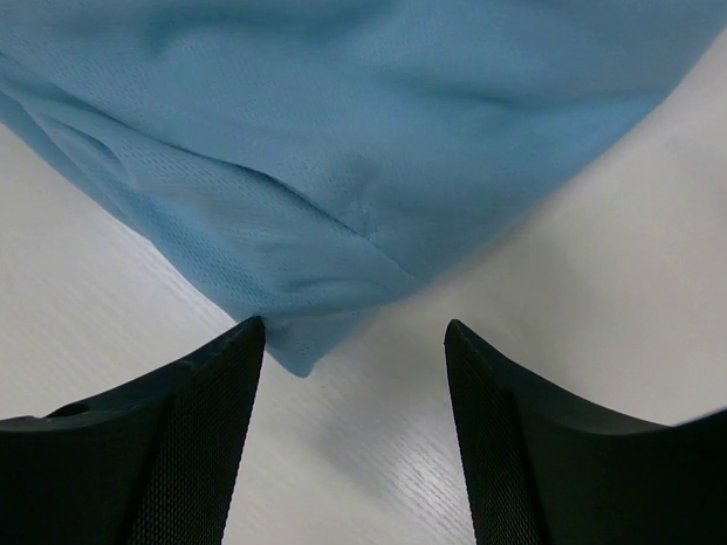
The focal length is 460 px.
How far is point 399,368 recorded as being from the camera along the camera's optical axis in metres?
0.189

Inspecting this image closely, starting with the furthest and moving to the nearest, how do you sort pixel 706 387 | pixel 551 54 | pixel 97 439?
pixel 706 387, pixel 551 54, pixel 97 439

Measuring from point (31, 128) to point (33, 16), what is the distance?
1.58 inches

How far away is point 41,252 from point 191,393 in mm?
139

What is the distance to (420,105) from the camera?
0.145 metres

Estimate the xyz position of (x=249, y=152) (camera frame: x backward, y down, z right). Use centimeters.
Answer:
(-14.2, -3.7, -3.5)

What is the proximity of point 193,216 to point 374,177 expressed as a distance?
0.061 m

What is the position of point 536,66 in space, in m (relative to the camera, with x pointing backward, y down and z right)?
(-0.137, -0.063, 0.053)

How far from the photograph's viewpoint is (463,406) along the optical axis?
0.392ft

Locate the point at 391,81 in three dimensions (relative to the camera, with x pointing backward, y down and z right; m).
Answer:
(-0.143, -0.060, 0.009)

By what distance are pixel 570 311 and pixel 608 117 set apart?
74mm

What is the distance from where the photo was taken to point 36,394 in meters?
0.203

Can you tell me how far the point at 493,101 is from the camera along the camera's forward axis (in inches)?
5.71

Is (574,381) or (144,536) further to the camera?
(574,381)

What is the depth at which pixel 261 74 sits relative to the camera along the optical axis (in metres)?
0.143

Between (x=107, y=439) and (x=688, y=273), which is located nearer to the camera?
(x=107, y=439)

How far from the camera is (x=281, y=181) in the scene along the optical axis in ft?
0.463

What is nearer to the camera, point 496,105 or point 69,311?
point 496,105

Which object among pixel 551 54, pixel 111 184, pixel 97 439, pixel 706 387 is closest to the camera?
pixel 97 439

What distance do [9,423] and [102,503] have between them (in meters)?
0.019

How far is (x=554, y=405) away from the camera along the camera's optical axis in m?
0.079

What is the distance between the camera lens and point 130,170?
14.4 centimetres

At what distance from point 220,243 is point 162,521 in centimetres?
9.2
